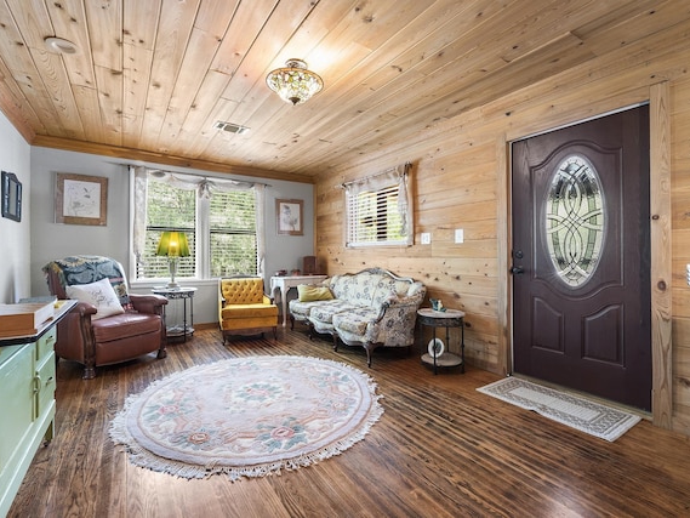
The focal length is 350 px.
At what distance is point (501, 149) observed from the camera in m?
3.21

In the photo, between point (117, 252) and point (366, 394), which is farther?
point (117, 252)

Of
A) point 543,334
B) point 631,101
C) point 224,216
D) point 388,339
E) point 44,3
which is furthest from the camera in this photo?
point 224,216

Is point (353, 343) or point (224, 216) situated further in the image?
point (224, 216)

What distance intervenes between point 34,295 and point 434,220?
472 centimetres

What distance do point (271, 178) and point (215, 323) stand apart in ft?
7.92

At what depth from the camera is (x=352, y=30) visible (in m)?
2.16

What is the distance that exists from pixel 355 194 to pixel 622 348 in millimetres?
3393

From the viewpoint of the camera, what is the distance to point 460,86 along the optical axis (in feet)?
9.65

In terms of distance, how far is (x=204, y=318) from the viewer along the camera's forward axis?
5.12 m

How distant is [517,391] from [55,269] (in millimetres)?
4414

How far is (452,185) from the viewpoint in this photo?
367 cm

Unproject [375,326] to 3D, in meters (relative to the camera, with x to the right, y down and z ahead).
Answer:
(0.29, 0.67, 3.50)

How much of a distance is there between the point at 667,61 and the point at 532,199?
3.71ft

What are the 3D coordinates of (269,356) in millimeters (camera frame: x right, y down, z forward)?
(-821, 1052, 3809)

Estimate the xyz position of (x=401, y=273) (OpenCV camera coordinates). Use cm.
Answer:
(68, 18, 430)

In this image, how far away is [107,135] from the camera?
3994 millimetres

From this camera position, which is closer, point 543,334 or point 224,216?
point 543,334

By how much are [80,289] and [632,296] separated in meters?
4.65

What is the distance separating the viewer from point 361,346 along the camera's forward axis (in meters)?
3.94

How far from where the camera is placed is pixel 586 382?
2741 millimetres

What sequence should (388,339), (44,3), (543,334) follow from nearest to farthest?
(44,3) → (543,334) → (388,339)

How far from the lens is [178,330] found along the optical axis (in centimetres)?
455
